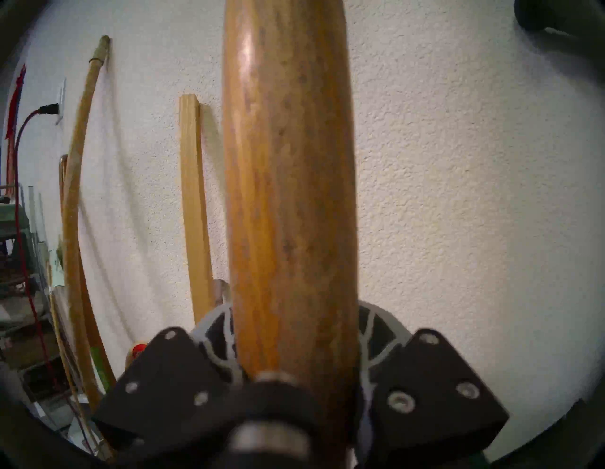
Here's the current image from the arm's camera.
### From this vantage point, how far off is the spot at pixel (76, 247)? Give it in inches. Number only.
11.2

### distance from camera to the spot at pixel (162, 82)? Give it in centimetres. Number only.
28.1

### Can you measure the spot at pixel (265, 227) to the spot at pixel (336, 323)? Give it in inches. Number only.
1.4

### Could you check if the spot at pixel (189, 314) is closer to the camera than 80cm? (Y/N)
Y

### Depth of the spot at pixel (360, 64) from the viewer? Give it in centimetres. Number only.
19.1

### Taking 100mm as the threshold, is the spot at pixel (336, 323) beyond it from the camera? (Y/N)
N

